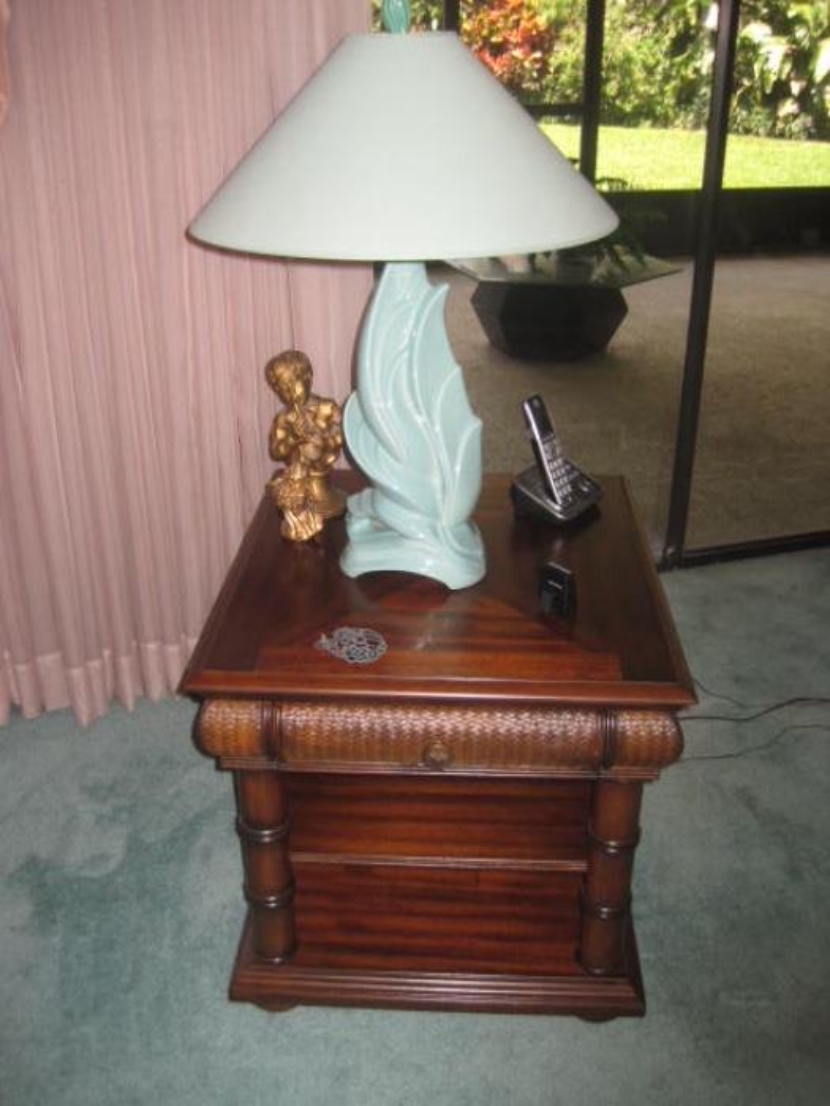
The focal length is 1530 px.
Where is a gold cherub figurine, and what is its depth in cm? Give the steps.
Pixel: (302, 447)
Edges: (294, 349), (310, 536)
Size in pixels = √((310 - 294)² + (536 - 349)²) = 188 px
True size ≈ 26.1 cm
Distance = focal length × true size / size in pixels = 1530 × 26.1 / 188 = 212.4 cm
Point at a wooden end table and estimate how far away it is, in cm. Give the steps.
Pixel: (443, 768)
Edges: (391, 1005), (505, 479)
Size in pixels = √((505 - 391)² + (1005 - 479)²) = 538 px
True size ≈ 69.6 cm
Distance = focal length × true size / size in pixels = 1530 × 69.6 / 538 = 197.9 cm
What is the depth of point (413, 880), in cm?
201.9
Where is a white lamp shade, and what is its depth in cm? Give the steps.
Pixel: (402, 165)
Edges: (225, 180), (569, 165)
Size in pixels = √((569 - 225)² + (180 - 165)²) = 344 px
True size ≈ 39.4 cm
Distance = focal length × true size / size in pixels = 1530 × 39.4 / 344 = 175.2 cm
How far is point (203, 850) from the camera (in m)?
2.392
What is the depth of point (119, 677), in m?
2.724
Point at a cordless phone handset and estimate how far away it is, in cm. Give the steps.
Pixel: (550, 473)
Edges: (528, 397), (565, 522)
Size in pixels = √((565 - 528)² + (522 - 397)²) = 130 px
True size ≈ 18.5 cm
Distance = focal length × true size / size in pixels = 1530 × 18.5 / 130 = 217.7 cm
